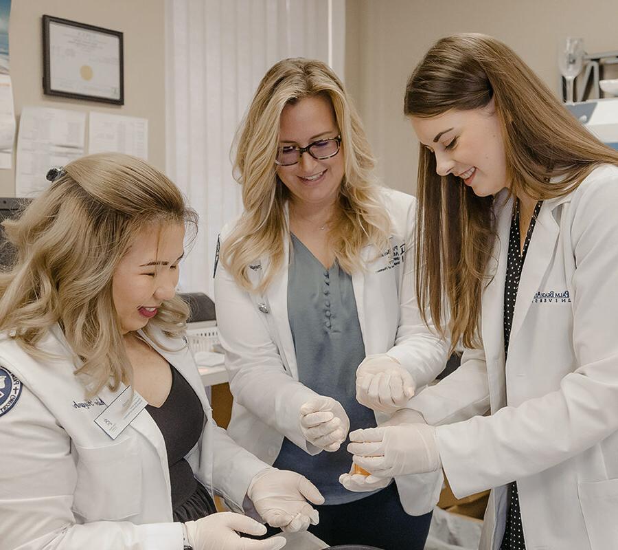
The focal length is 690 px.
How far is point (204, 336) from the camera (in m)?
2.73
